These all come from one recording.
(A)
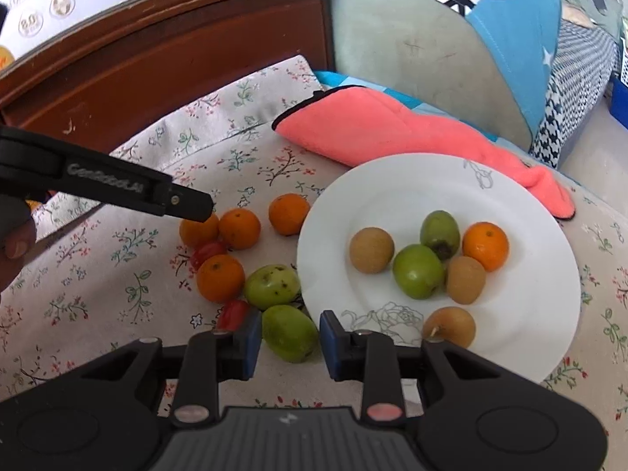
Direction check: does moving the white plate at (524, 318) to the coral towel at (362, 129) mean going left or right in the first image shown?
left
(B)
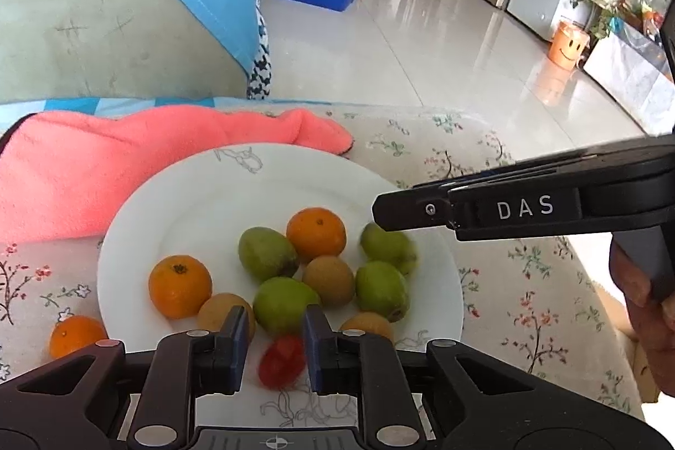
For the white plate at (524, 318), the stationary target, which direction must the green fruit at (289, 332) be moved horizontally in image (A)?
right
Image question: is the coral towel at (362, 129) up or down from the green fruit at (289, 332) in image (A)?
up
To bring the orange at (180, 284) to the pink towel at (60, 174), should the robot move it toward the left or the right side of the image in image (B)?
left
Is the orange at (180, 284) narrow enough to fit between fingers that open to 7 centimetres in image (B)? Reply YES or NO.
YES
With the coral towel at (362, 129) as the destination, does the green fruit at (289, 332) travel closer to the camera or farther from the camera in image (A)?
farther
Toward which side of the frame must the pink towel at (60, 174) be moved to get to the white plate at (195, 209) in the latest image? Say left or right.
right
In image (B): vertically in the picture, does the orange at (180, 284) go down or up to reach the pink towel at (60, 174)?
up
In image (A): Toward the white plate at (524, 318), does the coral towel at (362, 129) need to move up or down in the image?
down
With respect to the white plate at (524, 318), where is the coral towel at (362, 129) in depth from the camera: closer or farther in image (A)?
farther
